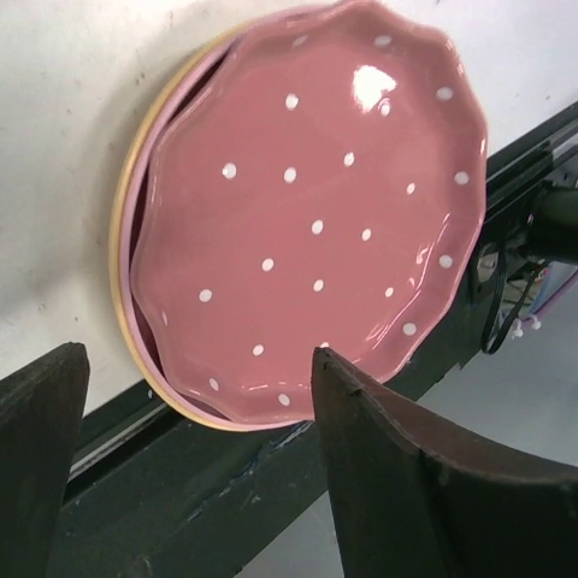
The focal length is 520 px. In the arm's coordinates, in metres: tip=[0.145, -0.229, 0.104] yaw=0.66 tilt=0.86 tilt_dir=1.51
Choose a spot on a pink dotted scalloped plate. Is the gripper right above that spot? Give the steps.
Pink dotted scalloped plate: pixel (311, 205)
Spot straight below the gripper: (72, 286)
Error right in the picture ≈ 0.105 m
Error up in the picture ≈ 0.030 m
Picture right, in the arm's axes = (cos(yaw), sin(yaw)) = (cos(0.66), sin(0.66)) = (0.790, 0.613)
Picture up, in the arm's axes = (-sin(yaw), cos(yaw)) = (-0.613, 0.790)
Move = error right × picture right + error up × picture up = 0.105 × (0.790, 0.613) + 0.030 × (-0.613, 0.790) = (0.065, 0.088) m
Goal = tip + move = (0.145, -0.229) + (0.065, 0.088) = (0.210, -0.141) m
Length of the move = √(0.065² + 0.088²) = 0.109 m
Lined up (within 0.02 m)? 0.109 ≥ 0.02, so no
